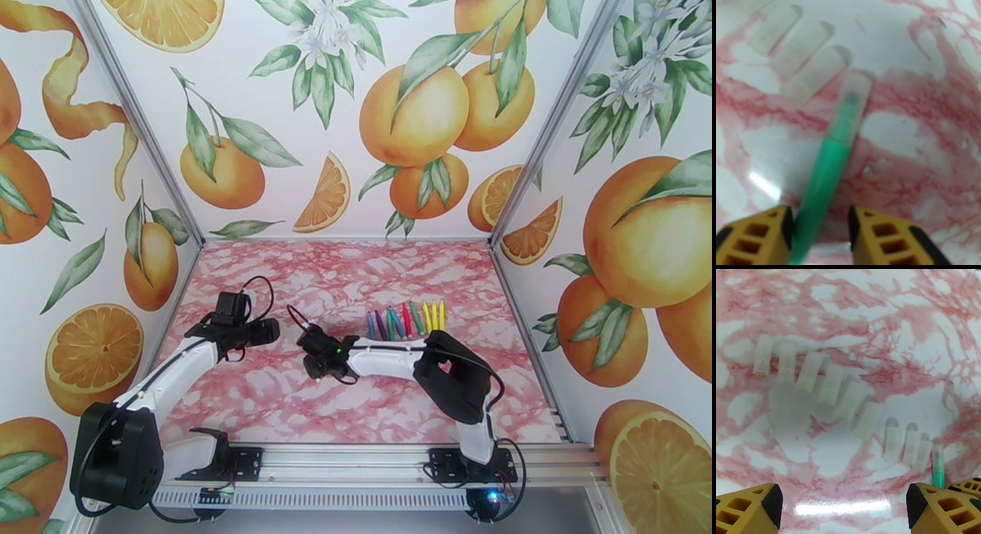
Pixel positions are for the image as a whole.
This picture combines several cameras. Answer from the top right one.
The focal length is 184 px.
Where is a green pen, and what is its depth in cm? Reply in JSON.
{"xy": [820, 187], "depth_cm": 8.6}
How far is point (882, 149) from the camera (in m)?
0.096
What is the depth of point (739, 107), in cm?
10.6
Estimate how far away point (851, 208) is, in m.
0.083
